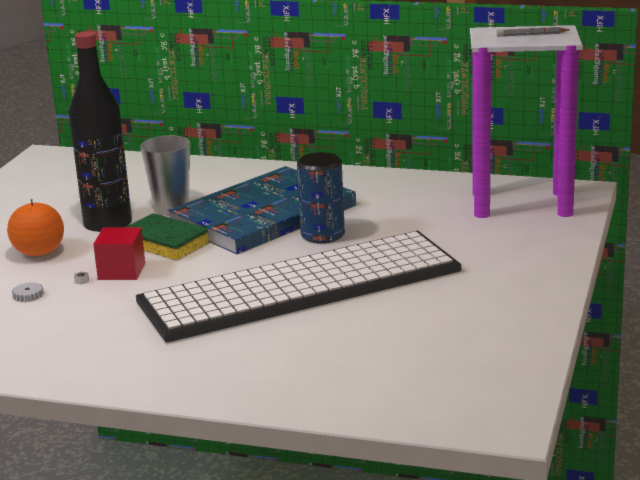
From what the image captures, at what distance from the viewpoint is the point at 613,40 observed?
86.86 inches

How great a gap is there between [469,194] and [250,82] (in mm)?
492

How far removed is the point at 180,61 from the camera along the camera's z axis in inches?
96.21

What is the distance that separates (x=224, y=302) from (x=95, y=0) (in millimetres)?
854

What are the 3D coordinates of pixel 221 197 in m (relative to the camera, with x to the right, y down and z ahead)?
(-0.154, -0.066, 2.131)

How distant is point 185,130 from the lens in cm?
249.9

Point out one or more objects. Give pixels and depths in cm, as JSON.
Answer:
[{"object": "gear", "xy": [27, 292], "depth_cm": 188.7}, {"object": "cup", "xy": [167, 171], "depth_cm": 209.6}]

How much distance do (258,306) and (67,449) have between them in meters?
1.17

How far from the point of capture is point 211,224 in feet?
6.68

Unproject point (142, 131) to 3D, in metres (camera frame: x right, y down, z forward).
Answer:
(-0.329, -0.201, 2.526)

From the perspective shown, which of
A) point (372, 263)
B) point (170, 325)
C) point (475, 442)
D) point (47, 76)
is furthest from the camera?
point (47, 76)

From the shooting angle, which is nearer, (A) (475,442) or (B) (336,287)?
(A) (475,442)

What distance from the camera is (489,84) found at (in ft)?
6.52

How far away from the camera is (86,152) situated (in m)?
2.04

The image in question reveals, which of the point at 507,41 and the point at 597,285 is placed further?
the point at 597,285

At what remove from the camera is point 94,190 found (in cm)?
206.2

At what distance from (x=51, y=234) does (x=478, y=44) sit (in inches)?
26.75

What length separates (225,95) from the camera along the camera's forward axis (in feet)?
8.03
